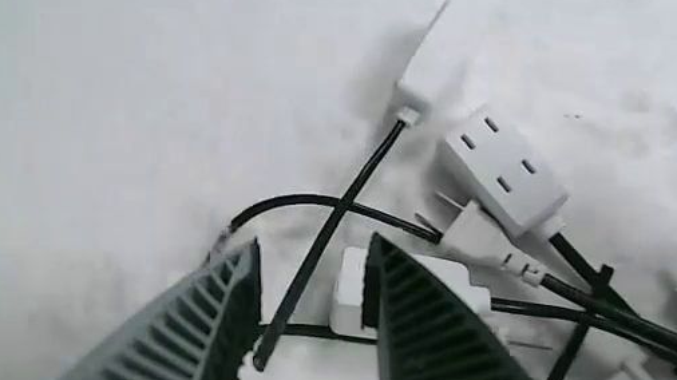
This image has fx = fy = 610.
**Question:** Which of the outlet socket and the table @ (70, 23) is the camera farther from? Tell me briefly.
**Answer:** Probably the table.

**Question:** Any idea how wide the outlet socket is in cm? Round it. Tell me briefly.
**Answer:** Roughly 3 cm.

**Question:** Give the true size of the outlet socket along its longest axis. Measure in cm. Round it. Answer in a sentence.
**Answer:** That's around 4 cm.

